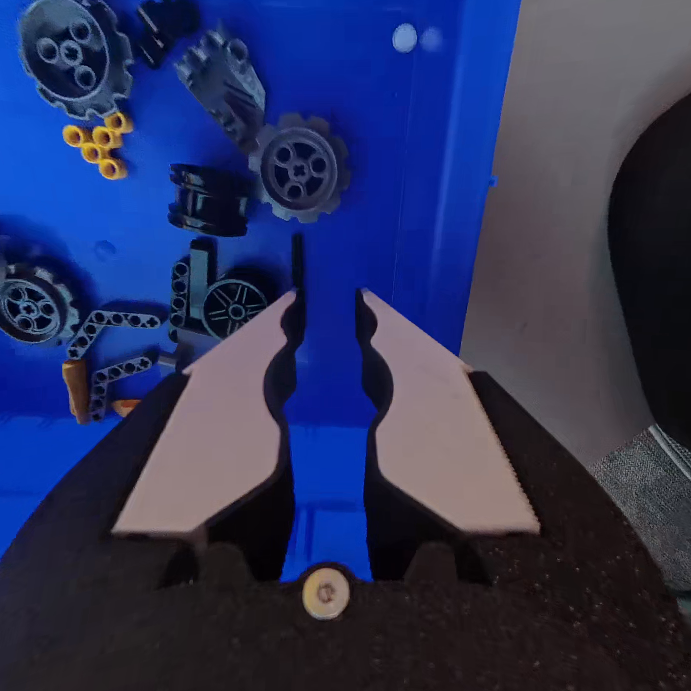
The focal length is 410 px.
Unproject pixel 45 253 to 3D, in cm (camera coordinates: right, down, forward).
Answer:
(-13.4, -4.1, 17.8)

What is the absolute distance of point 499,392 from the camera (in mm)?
92

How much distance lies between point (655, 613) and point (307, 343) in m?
0.160

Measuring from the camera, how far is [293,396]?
0.212 metres

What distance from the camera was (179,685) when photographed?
45 mm

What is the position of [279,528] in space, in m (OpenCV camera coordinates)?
(-0.012, 0.034, 0.077)

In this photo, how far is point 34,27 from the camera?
133 millimetres

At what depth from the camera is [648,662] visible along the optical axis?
0.168 feet

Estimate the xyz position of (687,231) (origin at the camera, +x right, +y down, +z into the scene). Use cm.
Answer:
(13.6, -4.6, 16.3)

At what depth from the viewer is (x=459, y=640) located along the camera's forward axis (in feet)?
0.161

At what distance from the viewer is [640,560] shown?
0.062 m

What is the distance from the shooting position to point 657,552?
4.197 feet

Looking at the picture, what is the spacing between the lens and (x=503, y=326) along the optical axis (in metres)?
0.199
